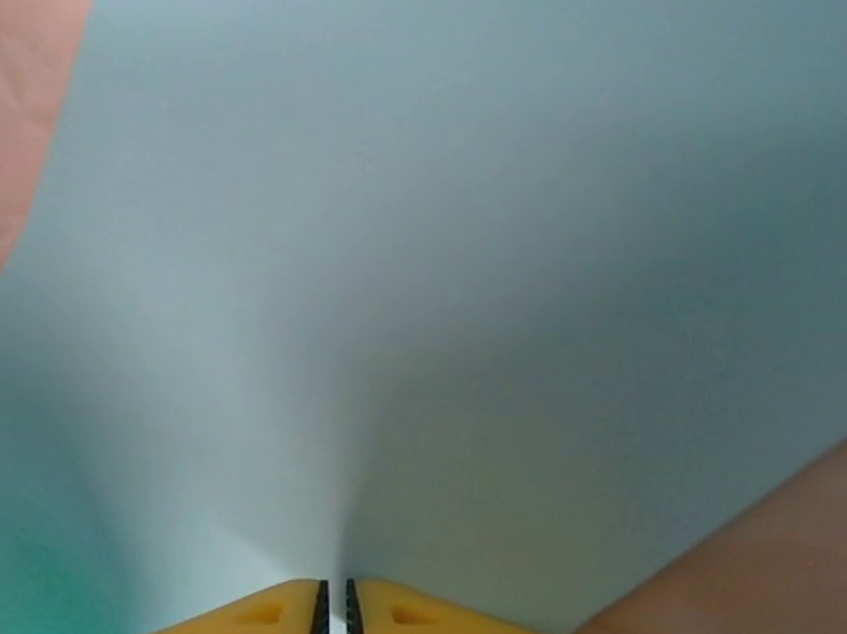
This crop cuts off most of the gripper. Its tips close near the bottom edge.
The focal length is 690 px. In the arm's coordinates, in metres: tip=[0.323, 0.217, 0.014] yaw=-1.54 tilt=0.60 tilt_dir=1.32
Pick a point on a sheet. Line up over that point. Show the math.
Sheet: pixel (476, 242)
Spot straight below the gripper: (354, 597)
Gap right in the image ≈ 0.016 m
Gap up in the image ≈ 0.052 m
Image right, in the arm's axes = (cos(yaw), sin(yaw)) = (cos(-1.54), sin(-1.54)) = (0.031, -1.000)
Image up, in the arm's axes = (-sin(yaw), cos(yaw)) = (1.000, 0.031)
Move = gap right * image right + gap up * image up = 0.016 * (0.031, -1.000) + 0.052 * (1.000, 0.031) = (0.052, -0.014) m
Target = tip + move = (0.323, 0.217) + (0.052, -0.014) = (0.375, 0.203) m
Distance to move = sqrt(0.052^2 + (-0.014)^2) = 0.054 m
Already lined up (within 0.02 m)? 0.054 >= 0.02, so no
